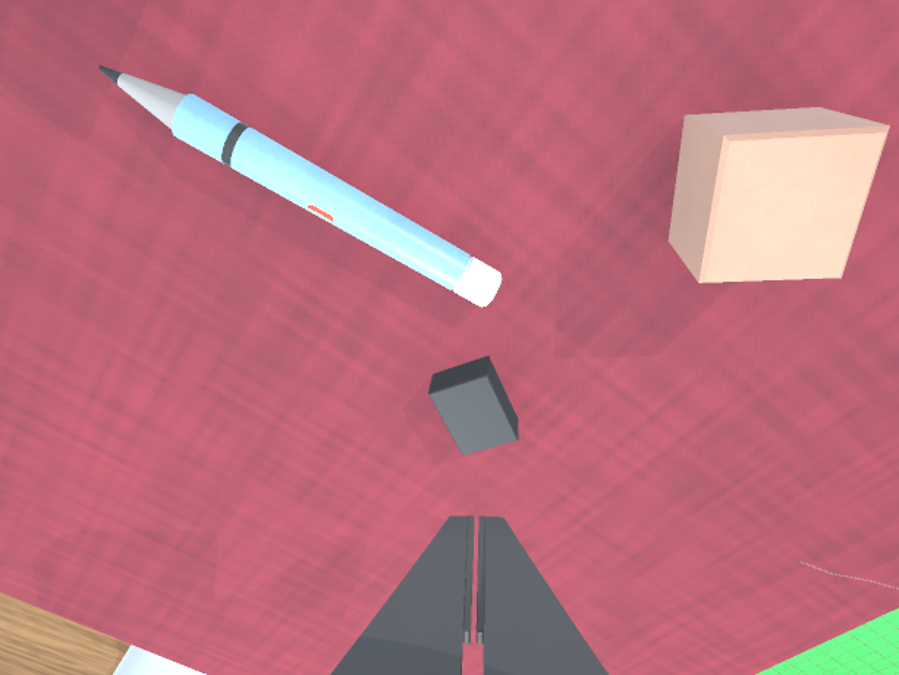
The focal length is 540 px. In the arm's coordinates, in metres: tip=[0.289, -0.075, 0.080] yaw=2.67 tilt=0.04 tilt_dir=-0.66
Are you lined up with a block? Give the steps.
Block: pixel (474, 405)
Where the gripper would land: (484, 413)
Offset right in the image ≈ -0.004 m
Offset up in the image ≈ 0.003 m
Image right, in the arm's axes = (cos(yaw), sin(yaw)) = (cos(2.67), sin(2.67)) = (-0.891, 0.454)
Image up, in the arm's axes = (-sin(yaw), cos(yaw)) = (-0.454, -0.891)
Move = offset right × image right + offset up × image up = -0.004 × (-0.891, 0.454) + 0.003 × (-0.454, -0.891) = (0.002, -0.004) m
New position = tip + move = (0.289, -0.075) + (0.002, -0.004) = (0.291, -0.079) m
Distance to move = √(0.002² + (-0.004)²) = 0.004 m
Lined up (within 0.02 m)? 0.004 < 0.02, so yes
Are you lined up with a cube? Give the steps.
Cube: pixel (772, 192)
Where the gripper would land: (484, 413)
Offset right in the image ≈ 0.055 m
Offset up in the image ≈ 0.071 m
Image right, in the arm's axes = (cos(yaw), sin(yaw)) = (cos(2.67), sin(2.67)) = (-0.891, 0.454)
Image up, in the arm's axes = (-sin(yaw), cos(yaw)) = (-0.454, -0.891)
Move = offset right × image right + offset up × image up = 0.055 × (-0.891, 0.454) + 0.071 × (-0.454, -0.891) = (-0.081, -0.038) m
New position = tip + move = (0.289, -0.075) + (-0.081, -0.038) = (0.208, -0.113) m
Distance to move = √((-0.081)² + (-0.038)²) = 0.089 m
Lined up (within 0.02 m)? 0.089 ≥ 0.02, so no
